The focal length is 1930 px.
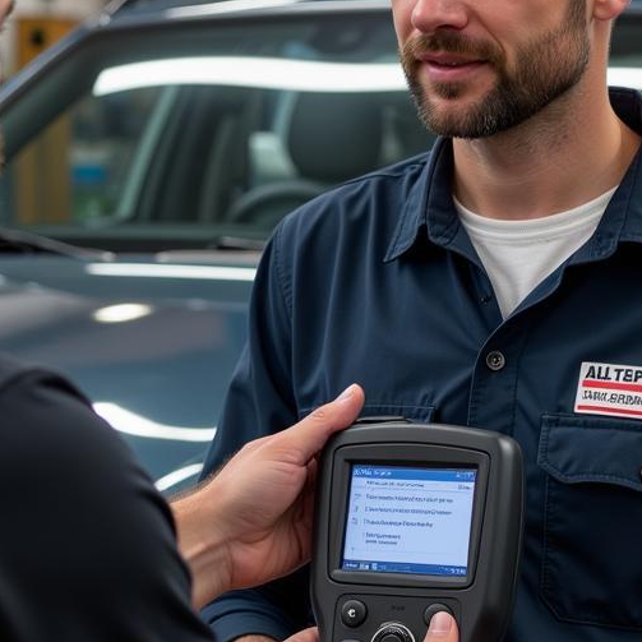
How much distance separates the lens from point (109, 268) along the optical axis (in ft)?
11.0

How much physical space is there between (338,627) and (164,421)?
85 centimetres

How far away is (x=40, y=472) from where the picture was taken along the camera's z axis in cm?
113

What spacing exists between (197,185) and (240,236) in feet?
0.98

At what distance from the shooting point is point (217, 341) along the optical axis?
2.88m

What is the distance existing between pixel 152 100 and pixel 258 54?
9.6 inches

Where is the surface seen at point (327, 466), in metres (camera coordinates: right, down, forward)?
(0.01, 0.14, 1.82)

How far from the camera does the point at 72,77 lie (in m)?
3.88

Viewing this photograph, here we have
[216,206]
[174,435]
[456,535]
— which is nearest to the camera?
[456,535]

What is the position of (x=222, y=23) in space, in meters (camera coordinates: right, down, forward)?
(-0.20, -0.60, 3.88)

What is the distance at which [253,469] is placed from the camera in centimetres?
182

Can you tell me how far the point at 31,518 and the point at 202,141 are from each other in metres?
2.80

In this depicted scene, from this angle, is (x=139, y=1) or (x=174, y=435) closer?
(x=174, y=435)

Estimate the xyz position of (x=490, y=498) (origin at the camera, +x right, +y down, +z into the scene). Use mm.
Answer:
(151, 158, 1726)

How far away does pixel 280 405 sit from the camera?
2062 millimetres

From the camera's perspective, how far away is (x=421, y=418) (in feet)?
6.28

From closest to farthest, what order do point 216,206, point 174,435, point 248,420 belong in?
point 248,420 < point 174,435 < point 216,206

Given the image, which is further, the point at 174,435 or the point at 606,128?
the point at 174,435

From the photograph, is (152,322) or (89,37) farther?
(89,37)

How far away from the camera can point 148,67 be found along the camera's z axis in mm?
3864

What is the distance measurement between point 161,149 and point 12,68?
11821 millimetres

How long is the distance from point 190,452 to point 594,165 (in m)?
0.76

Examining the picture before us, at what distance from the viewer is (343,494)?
1.81 metres
